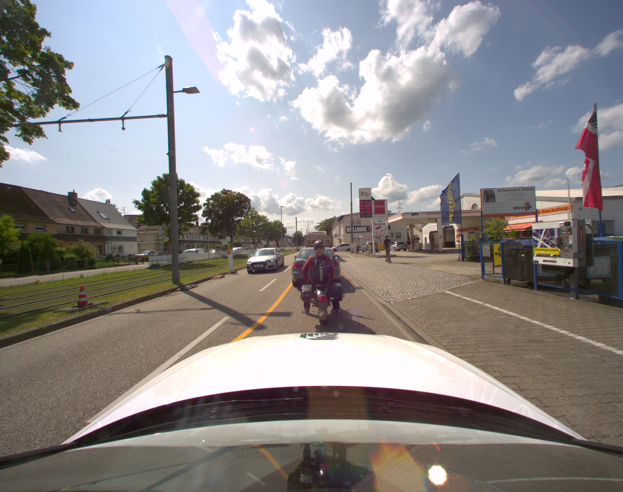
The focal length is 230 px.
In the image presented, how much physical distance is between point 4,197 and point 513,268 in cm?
4741

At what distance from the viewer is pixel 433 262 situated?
15.8 m

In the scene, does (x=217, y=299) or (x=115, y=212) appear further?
(x=115, y=212)

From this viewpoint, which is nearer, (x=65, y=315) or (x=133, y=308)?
(x=65, y=315)

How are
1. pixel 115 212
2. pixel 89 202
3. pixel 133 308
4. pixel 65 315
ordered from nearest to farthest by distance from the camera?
pixel 65 315
pixel 133 308
pixel 89 202
pixel 115 212

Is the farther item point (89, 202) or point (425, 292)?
point (89, 202)

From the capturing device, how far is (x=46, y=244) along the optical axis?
67.5 feet

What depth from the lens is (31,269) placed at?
62.4 feet

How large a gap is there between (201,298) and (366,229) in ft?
147

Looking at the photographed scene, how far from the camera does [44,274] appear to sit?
19780 millimetres

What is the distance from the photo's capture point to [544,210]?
75.3 ft

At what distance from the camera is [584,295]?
19.1 feet

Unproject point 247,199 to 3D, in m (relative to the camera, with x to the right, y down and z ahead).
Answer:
(-12.83, -8.46, 43.85)

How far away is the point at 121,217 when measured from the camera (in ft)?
140

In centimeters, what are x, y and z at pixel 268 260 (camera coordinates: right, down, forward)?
(-296, 95, 1444)

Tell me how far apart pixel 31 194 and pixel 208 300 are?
42263 millimetres

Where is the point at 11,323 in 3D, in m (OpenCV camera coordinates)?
(-6.65, 1.71, 5.09)

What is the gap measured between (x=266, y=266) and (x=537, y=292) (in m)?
12.3

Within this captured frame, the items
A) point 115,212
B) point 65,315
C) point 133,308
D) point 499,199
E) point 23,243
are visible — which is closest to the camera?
point 65,315

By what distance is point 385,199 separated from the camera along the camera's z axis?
25.5 metres

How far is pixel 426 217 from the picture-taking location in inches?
1114

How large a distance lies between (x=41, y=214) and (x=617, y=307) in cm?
4793

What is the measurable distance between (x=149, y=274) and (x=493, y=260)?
19135 mm
